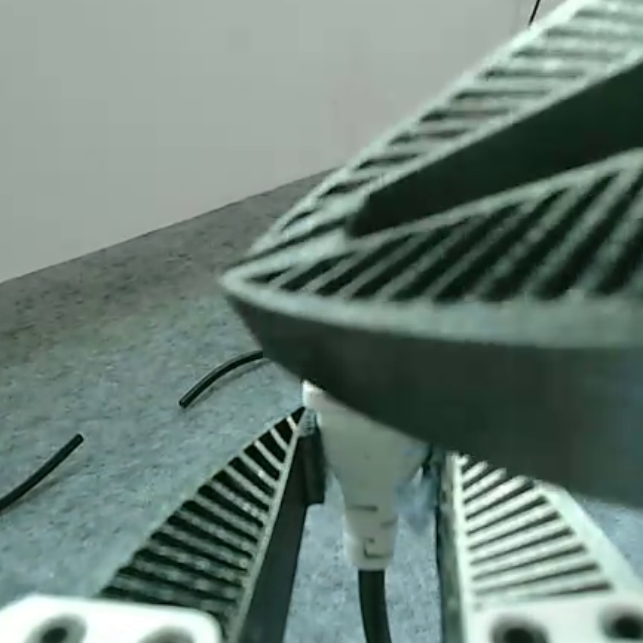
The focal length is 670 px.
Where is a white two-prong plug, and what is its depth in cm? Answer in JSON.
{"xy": [366, 510], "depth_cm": 12.4}
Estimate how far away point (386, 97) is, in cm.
58.5
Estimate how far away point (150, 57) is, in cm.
44.5
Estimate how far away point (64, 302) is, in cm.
42.3
